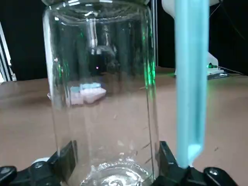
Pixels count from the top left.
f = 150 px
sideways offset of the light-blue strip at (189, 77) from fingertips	right: 4.9 cm
